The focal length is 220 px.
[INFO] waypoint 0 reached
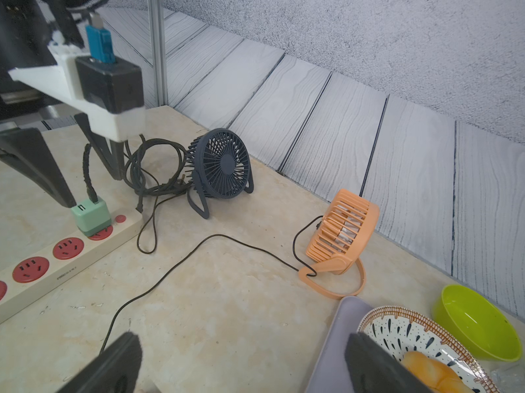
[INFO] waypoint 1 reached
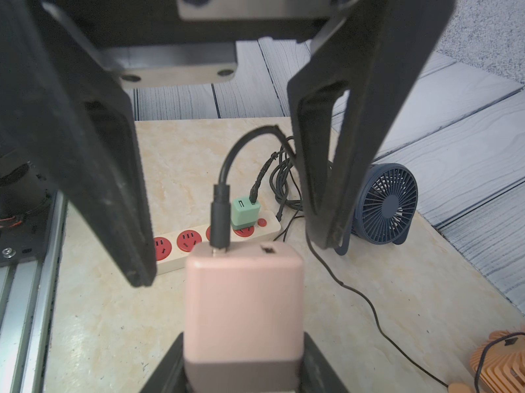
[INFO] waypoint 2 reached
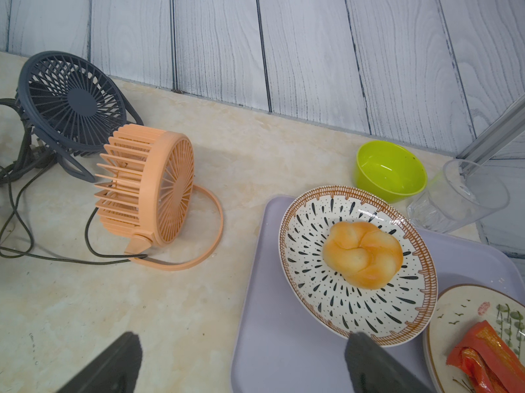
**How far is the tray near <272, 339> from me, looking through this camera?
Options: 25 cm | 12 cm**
25 cm

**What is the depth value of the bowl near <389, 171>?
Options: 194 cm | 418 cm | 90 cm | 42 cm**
42 cm

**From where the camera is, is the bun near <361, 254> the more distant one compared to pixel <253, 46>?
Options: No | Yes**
No

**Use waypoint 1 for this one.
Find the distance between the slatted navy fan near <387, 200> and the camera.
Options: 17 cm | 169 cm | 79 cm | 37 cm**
37 cm

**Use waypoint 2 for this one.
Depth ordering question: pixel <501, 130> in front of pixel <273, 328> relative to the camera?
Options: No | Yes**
No

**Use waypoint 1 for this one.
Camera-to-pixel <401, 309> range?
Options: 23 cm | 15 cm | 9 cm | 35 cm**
35 cm

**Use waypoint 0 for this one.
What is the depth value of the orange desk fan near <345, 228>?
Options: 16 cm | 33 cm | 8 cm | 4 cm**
33 cm

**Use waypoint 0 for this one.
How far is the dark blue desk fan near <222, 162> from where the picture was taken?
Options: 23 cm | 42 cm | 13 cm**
42 cm

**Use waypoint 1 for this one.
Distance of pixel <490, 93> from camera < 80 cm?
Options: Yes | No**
Yes

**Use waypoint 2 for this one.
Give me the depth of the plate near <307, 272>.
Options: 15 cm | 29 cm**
29 cm

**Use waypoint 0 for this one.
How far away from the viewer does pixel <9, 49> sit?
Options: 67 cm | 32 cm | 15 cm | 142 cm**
15 cm

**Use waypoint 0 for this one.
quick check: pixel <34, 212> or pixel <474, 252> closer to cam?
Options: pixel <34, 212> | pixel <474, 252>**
pixel <34, 212>

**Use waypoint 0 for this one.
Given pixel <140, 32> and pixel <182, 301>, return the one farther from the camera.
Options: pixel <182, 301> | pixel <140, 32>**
pixel <140, 32>

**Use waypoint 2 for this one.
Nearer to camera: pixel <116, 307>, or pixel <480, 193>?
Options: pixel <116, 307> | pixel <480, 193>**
pixel <116, 307>

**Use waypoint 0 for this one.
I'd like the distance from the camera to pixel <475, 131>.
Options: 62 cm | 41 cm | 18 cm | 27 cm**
41 cm

